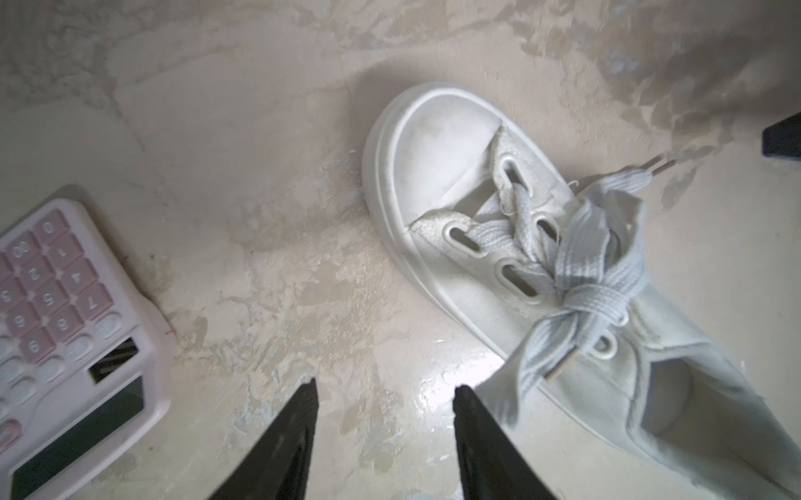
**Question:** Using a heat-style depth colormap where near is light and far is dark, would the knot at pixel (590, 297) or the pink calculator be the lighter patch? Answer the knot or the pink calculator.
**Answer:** the knot

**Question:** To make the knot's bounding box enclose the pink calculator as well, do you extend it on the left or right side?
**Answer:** left

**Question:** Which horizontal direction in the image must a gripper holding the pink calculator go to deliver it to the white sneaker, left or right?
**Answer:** right

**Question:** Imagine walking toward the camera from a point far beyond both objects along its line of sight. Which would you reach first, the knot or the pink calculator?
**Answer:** the pink calculator

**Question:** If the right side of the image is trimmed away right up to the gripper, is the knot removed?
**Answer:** yes

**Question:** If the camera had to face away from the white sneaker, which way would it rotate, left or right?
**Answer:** left

